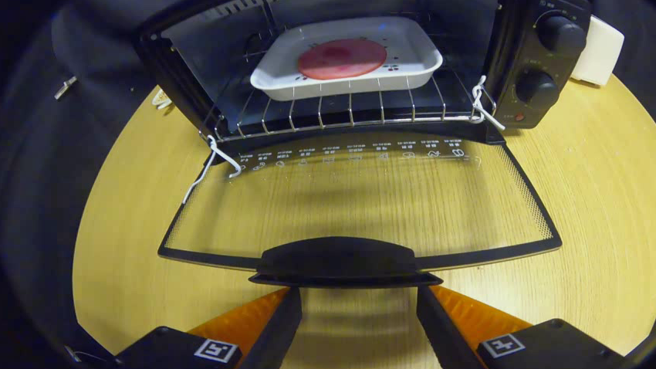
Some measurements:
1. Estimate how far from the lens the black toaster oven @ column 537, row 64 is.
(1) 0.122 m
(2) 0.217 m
1
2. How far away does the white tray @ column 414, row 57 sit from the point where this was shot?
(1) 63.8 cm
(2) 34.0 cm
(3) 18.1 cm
3
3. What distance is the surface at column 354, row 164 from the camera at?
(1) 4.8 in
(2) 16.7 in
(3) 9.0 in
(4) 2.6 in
3
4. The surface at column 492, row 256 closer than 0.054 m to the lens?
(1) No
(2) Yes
1
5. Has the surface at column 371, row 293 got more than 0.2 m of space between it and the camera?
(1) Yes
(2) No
2
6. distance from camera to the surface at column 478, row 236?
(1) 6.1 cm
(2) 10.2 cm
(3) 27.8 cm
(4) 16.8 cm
4
